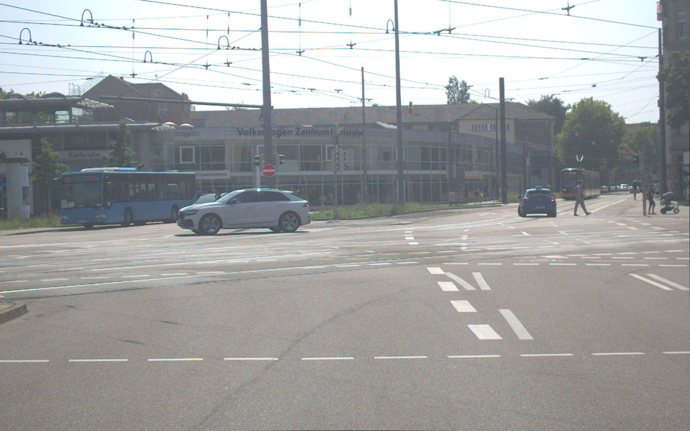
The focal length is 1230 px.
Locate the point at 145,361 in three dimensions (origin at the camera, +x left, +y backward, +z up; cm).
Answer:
(181, -1129, -137)

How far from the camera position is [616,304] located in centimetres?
1700

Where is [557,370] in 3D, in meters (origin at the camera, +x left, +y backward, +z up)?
(-1.91, -10.93, -1.41)

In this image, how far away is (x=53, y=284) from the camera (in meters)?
20.3

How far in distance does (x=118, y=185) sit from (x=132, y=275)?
3975 centimetres

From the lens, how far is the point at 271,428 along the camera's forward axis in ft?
26.7

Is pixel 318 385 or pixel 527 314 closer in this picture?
pixel 318 385

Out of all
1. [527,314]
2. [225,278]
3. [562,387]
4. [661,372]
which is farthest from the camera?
[225,278]

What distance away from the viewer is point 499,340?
12938 mm

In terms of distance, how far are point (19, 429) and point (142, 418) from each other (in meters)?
0.82

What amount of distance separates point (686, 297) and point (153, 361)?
365 inches

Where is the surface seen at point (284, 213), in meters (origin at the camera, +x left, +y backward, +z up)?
(2.17, -45.71, -0.07)

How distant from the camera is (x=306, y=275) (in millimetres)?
21344

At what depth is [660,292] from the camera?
18.3m

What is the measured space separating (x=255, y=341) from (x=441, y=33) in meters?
19.7

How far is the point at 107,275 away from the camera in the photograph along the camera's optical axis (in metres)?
22.6

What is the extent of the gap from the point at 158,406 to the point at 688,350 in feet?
19.2

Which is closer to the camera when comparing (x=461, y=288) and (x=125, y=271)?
(x=461, y=288)

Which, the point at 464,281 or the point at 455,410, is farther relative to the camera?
the point at 464,281

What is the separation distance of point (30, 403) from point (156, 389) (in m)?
1.03

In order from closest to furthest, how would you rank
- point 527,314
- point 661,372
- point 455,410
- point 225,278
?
1. point 455,410
2. point 661,372
3. point 527,314
4. point 225,278

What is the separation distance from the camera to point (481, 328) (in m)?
14.2

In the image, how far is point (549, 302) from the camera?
17.2m
